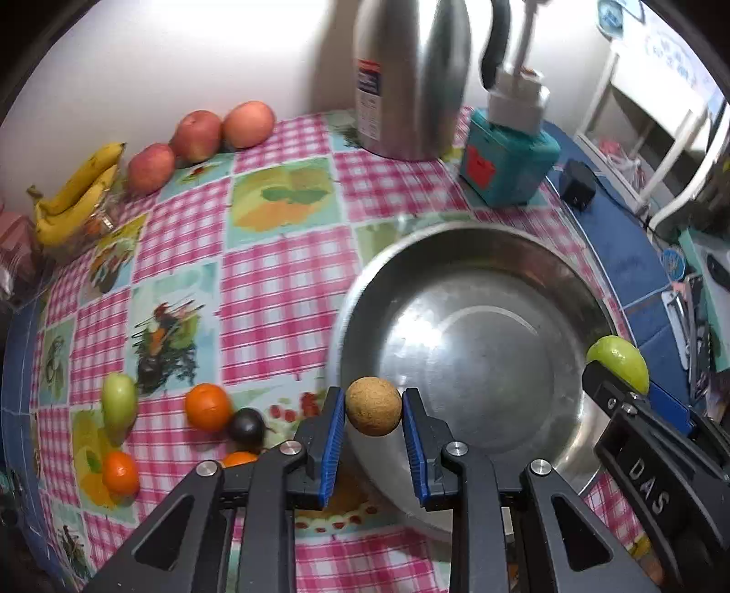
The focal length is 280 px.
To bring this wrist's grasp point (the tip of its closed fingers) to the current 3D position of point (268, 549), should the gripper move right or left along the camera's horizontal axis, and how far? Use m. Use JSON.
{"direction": "left", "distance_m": 0.020}

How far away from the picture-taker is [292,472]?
6.8 centimetres

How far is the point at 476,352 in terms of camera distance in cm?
20.1

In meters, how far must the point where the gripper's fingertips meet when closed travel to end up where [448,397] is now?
0.08

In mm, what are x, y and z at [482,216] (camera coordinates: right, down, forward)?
(114, -106, 253)

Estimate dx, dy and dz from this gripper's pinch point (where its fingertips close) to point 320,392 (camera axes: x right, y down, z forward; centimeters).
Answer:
(-3.5, 1.5, 5.9)

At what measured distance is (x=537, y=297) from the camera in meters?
0.21

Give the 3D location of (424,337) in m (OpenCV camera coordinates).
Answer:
(0.040, 0.012, 0.205)

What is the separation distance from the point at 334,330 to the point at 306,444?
0.10 m

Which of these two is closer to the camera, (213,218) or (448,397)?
(448,397)

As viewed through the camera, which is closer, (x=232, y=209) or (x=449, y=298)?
(x=449, y=298)

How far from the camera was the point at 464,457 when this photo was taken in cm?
6.8

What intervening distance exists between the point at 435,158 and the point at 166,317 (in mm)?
337

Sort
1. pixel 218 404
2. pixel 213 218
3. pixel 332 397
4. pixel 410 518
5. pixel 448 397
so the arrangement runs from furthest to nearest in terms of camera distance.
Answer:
pixel 213 218
pixel 448 397
pixel 218 404
pixel 410 518
pixel 332 397

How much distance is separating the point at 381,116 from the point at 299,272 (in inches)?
7.50

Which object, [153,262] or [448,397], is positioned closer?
[448,397]

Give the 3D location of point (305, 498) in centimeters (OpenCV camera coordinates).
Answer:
(-1.7, 4.6, 6.1)

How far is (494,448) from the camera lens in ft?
0.57

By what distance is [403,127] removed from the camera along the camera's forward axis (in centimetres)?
24.8

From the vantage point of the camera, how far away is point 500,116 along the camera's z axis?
0.17m

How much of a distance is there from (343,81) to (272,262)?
313 mm

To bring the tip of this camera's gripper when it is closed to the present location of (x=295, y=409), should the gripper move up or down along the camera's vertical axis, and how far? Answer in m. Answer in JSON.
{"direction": "down", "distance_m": 0.027}

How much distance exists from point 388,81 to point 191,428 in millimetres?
355

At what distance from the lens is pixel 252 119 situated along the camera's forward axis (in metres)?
0.27

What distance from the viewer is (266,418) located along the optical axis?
0.599ft

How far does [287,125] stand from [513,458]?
47.6 cm

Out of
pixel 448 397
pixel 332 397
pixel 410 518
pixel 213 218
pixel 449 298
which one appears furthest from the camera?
pixel 213 218
